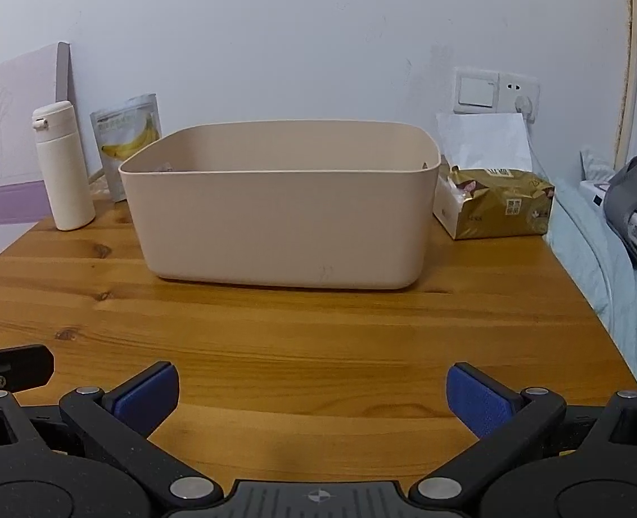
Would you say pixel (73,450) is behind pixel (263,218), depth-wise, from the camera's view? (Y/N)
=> N
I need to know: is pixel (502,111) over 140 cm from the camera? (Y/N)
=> N
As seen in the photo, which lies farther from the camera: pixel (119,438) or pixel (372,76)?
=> pixel (372,76)
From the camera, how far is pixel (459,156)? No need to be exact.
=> 48 cm
